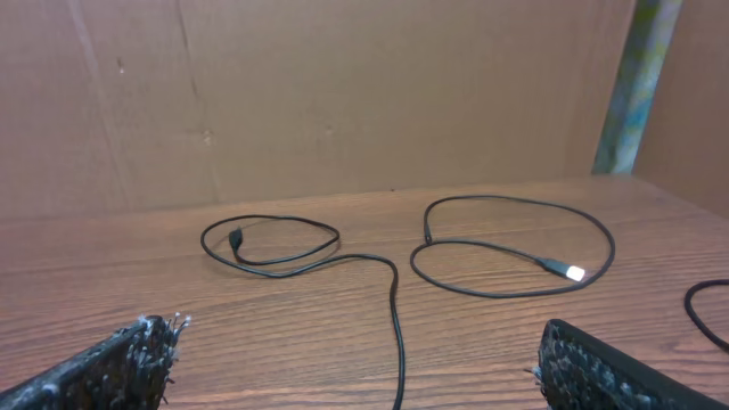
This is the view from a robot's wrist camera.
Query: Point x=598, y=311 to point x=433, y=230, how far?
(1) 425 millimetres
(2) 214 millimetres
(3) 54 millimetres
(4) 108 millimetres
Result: 2
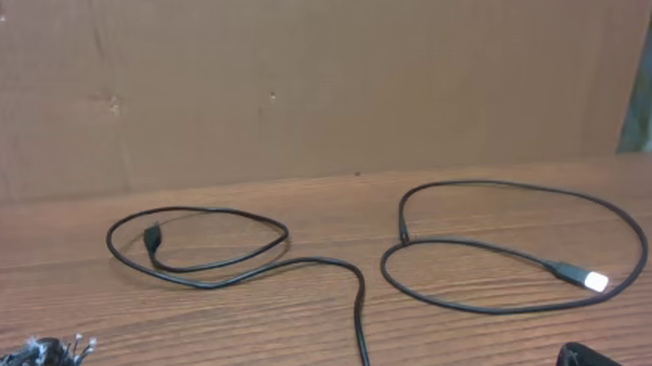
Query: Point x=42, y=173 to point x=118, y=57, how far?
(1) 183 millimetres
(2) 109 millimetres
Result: 1
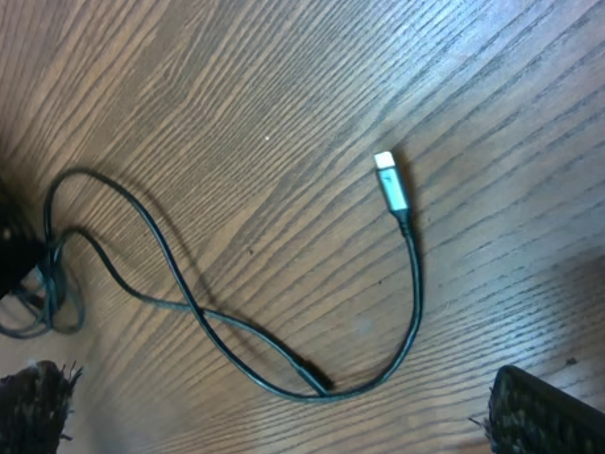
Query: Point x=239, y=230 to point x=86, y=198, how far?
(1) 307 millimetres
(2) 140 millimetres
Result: 2
